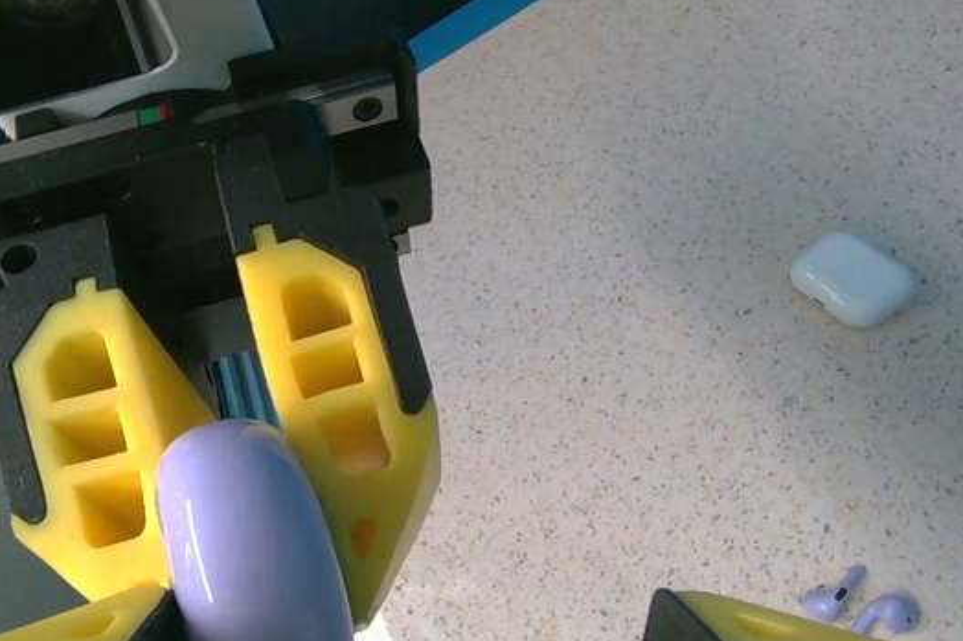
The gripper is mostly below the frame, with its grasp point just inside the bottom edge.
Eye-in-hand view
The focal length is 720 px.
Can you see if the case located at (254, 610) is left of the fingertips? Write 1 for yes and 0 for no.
1
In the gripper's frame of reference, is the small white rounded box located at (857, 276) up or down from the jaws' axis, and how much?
It's 62mm down in the gripper's frame.
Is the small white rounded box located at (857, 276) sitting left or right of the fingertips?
I'd say right.
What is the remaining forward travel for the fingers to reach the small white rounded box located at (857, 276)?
310mm forward.
